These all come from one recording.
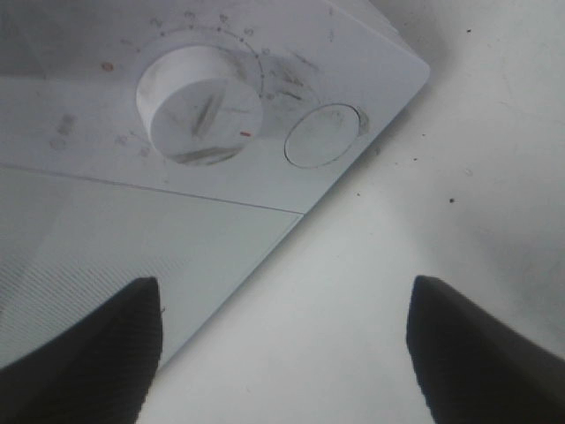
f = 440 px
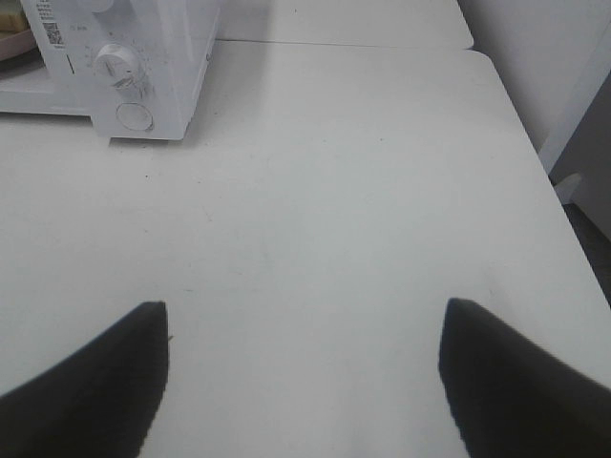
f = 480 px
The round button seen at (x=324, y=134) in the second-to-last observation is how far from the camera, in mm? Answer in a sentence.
The camera is 176 mm from the round button seen at (x=324, y=134) in the second-to-last observation.
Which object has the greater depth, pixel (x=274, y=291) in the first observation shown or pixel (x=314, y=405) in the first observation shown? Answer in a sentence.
Pixel (x=274, y=291) in the first observation shown is deeper.
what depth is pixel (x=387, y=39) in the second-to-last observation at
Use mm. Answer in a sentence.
It's about 156 mm away.
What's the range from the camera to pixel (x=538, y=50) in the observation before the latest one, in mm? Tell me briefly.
Close to 167 mm.
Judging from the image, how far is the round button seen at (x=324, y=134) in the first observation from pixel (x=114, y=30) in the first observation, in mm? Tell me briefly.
About 88 mm.
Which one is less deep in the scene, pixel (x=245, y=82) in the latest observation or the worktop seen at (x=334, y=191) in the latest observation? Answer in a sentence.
It's the worktop seen at (x=334, y=191) in the latest observation.
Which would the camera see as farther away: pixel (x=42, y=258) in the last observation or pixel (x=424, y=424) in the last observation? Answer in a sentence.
Pixel (x=42, y=258) in the last observation is the farther one.
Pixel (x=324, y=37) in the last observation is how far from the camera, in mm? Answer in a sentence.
The camera is 706 mm from pixel (x=324, y=37) in the last observation.
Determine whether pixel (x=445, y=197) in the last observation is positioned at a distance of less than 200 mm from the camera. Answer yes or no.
no
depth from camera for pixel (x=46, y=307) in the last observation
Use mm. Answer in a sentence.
It's about 387 mm away.
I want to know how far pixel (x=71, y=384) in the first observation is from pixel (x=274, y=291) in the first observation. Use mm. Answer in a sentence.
I get 184 mm.
